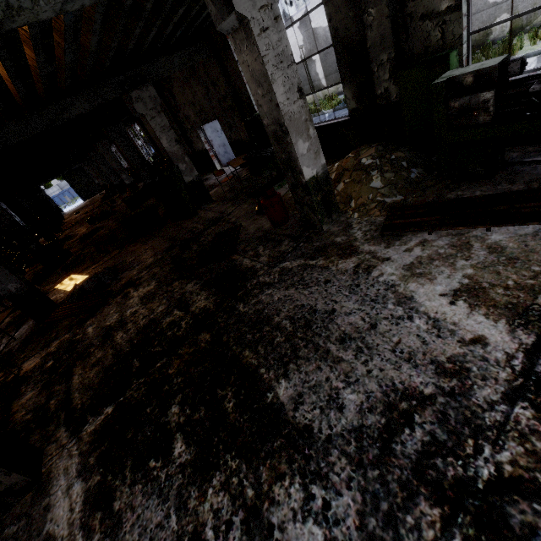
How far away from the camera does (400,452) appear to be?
84.0 inches

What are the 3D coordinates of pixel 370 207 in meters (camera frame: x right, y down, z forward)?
(1.90, -1.19, 5.12)

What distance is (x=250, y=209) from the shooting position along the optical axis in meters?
7.80

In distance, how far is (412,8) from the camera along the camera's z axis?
4.75 m

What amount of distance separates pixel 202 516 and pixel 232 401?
1.00 metres

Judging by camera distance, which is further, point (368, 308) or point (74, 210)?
point (74, 210)

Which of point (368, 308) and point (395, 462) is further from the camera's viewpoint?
point (368, 308)

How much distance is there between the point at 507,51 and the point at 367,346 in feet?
40.3

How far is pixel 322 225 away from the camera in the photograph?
16.8 ft

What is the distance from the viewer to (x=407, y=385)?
8.15ft

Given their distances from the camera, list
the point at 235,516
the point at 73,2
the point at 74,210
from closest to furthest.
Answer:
the point at 235,516 < the point at 73,2 < the point at 74,210

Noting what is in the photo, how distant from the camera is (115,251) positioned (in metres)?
10.4

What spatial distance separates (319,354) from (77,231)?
21.0m

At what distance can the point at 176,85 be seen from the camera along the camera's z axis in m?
12.1

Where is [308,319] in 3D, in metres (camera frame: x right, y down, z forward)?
(0.50, 0.65, 3.62)

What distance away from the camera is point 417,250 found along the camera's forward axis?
12.4 ft

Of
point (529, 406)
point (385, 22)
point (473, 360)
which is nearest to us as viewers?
point (529, 406)

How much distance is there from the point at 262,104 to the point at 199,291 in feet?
11.4

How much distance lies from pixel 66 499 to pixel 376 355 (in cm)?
380

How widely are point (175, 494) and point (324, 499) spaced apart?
1.46m

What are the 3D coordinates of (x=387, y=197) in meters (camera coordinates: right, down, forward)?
(2.16, -1.35, 4.99)

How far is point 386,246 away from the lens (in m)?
4.10
